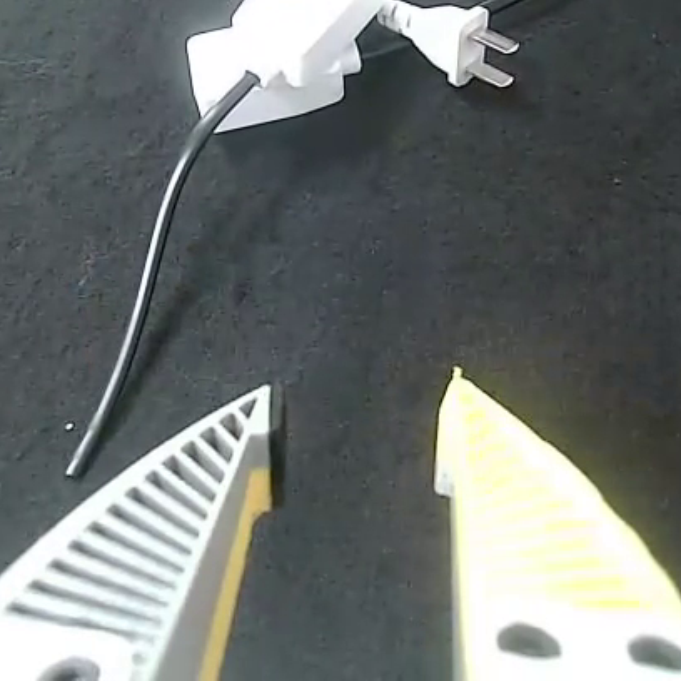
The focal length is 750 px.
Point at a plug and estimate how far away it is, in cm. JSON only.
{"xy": [453, 37], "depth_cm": 25.5}
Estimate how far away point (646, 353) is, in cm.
21.1
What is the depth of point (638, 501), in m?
0.193
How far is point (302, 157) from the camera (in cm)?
26.8
